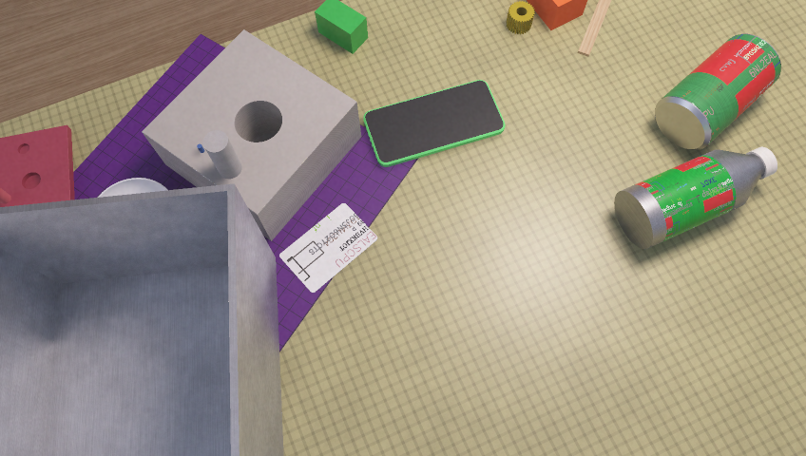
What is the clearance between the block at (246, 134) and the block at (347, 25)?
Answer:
around 8 cm
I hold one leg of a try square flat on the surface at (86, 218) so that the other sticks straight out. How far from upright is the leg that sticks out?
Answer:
around 90 deg
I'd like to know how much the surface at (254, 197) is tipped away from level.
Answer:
around 0 deg
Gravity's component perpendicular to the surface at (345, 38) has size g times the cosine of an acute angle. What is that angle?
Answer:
around 89 deg
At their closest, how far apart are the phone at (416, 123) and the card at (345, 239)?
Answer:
around 6 cm
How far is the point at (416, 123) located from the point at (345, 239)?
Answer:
around 15 cm
